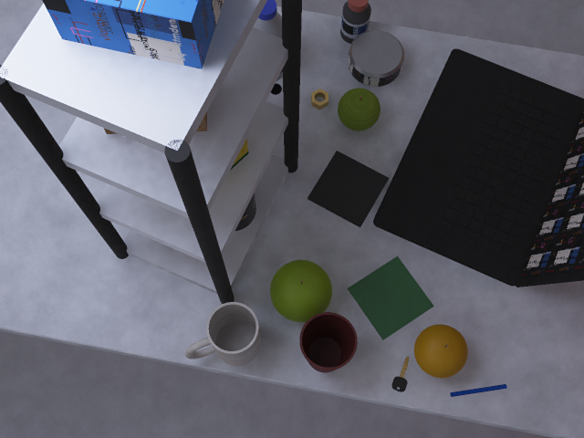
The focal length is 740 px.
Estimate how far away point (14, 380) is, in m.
1.81
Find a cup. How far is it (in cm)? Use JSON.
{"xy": [328, 341], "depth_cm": 101.4}
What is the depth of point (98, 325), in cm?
102.5
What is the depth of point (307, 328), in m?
0.94
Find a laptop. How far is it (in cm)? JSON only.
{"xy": [495, 175], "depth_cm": 109.1}
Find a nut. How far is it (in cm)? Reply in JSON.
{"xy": [319, 94], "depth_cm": 114.1}
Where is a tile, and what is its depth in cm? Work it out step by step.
Position in the image: (390, 297)
Opposite edges: (373, 271), (408, 323)
Apparent span = sqrt((408 - 373)**2 + (323 - 271)**2) = 63 px
Actual span ~ 8.6 cm
Distance = focal length * actual span / apparent span = 740 * 8.6 / 63 = 101.0 cm
